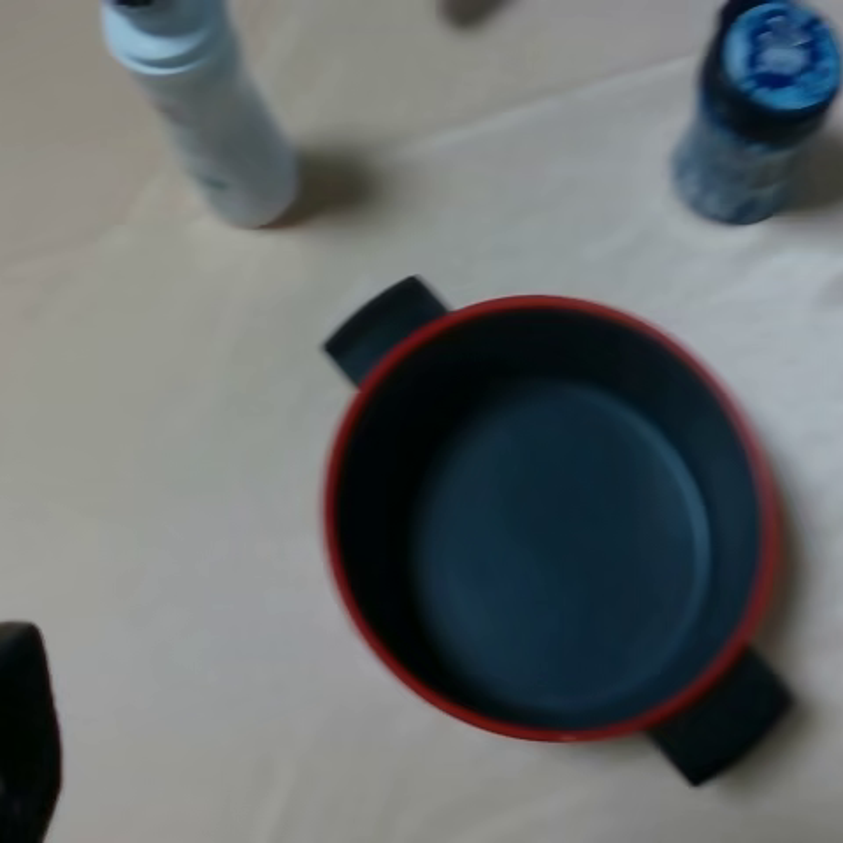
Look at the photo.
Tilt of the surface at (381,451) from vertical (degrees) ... 12
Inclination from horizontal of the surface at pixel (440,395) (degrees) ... 78
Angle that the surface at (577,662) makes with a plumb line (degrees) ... 84
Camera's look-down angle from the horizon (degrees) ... 74
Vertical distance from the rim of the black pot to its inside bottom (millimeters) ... 67
